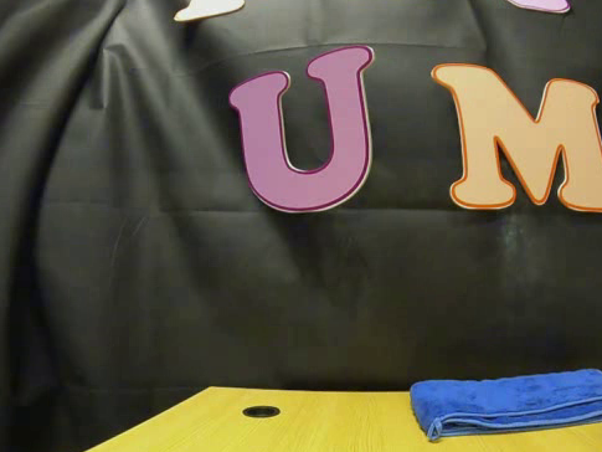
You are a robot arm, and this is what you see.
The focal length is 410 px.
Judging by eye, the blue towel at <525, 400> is 16.8 inches from the camera.
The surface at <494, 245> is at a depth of 23.6 inches.
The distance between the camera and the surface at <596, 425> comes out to 12.9 inches.
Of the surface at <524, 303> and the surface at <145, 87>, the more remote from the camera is the surface at <145, 87>.
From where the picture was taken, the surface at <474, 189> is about 24.0 inches away.
